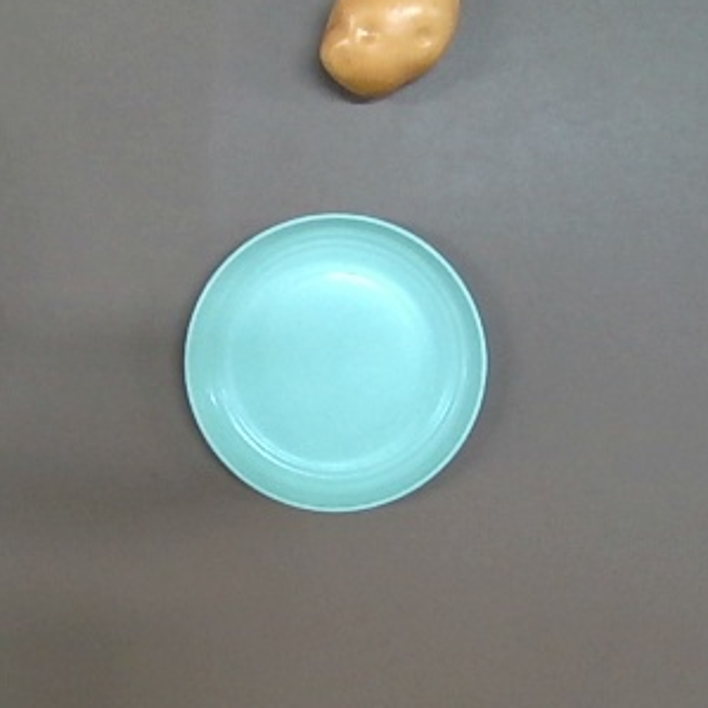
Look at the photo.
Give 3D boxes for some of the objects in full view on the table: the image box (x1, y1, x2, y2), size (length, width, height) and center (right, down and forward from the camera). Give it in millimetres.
- turquoise plate: [185, 213, 488, 511], [193, 190, 20], [-12, 7, 615] mm

